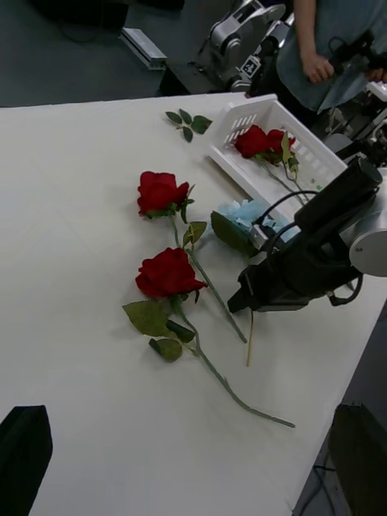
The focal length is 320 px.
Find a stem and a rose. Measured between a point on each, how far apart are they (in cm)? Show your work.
Stem: pixel (177, 305), depth: about 44.9 cm
Rose: pixel (167, 272), depth: about 42.4 cm
Offset across the image: about 4.9 cm
Depth offset = 44.9 - 42.4 = 2.5 cm
Distance = sqrt(offset across the image^2 + depth offset^2) = sqrt(4.9^2 + 2.5^2) = 5.5 cm
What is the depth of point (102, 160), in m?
0.568
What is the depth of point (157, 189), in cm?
50.4
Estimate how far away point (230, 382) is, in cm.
44.0
